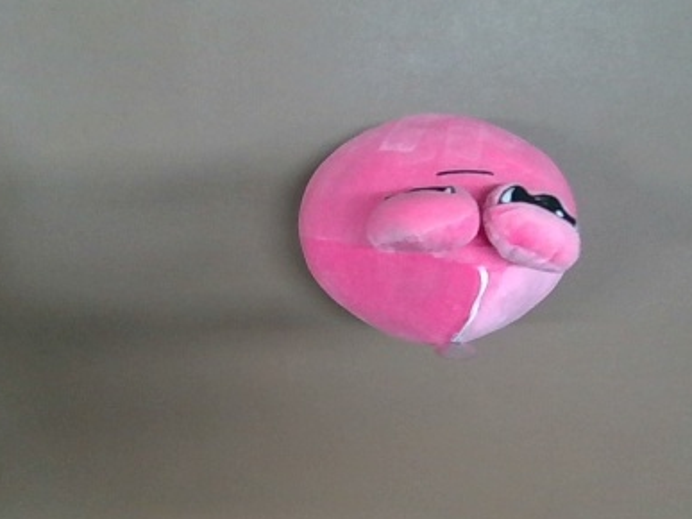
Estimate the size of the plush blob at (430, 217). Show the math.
True span ≈ 16.0 cm
Edges: (353, 140), (525, 312)
Span in pixels = √((525 − 353)² + (312 − 140)²) = 243 px
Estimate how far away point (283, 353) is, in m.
0.585
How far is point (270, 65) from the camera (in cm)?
51.0
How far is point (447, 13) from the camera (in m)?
0.497
